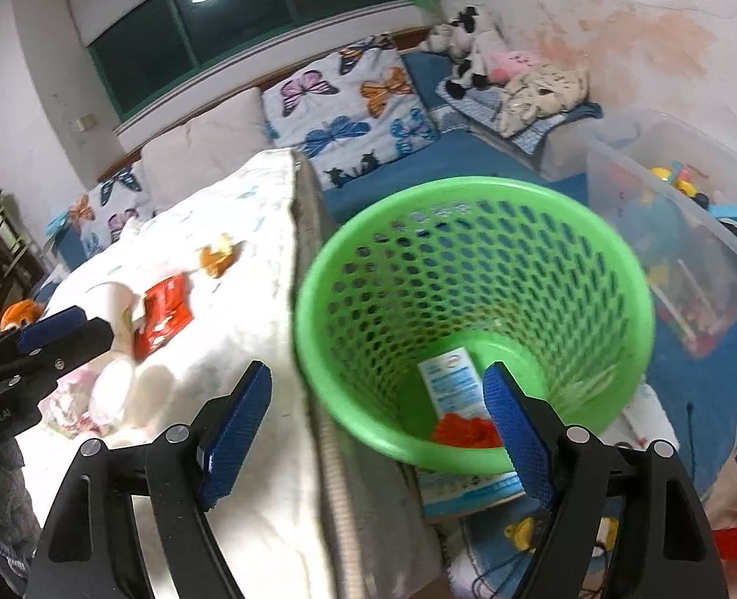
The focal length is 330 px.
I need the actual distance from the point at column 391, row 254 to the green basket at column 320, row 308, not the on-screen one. 11.2cm
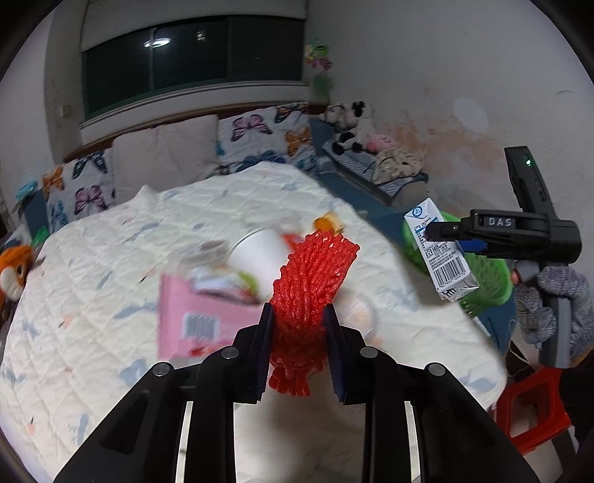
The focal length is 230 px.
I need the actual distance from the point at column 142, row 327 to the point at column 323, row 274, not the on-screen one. 23.5cm
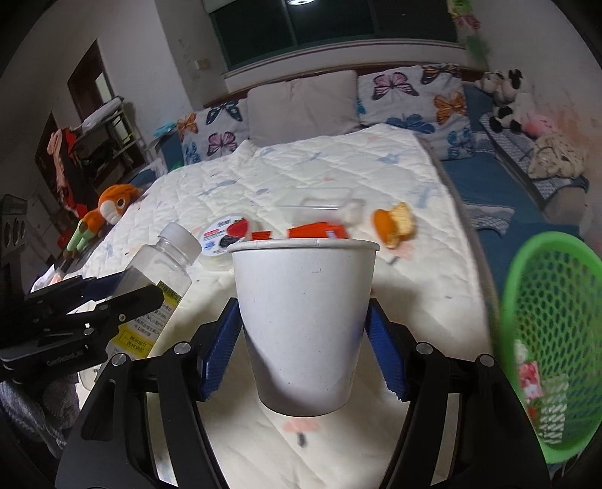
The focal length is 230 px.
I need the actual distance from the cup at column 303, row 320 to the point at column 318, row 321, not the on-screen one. 0.6cm
